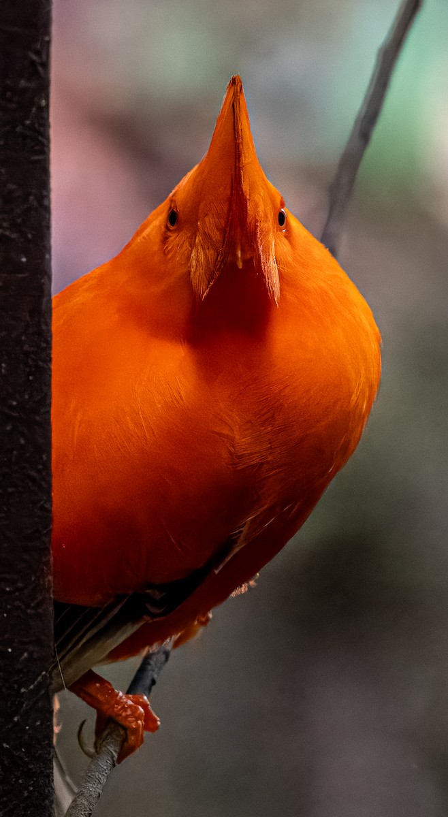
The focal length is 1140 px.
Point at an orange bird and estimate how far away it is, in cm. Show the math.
Position in the image: (195, 409)
Endpoints: (121, 757), (239, 81)
Span in the image = sqrt((239 - 121)^2 + (757 - 81)^2) = 686 px
Real span ≈ 21.5 cm
Distance = focal length * real span / span in the image = 1140 * 21.5 / 686 = 35.7 cm
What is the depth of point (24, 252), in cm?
24.3
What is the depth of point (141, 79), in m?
0.454
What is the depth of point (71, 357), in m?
0.366
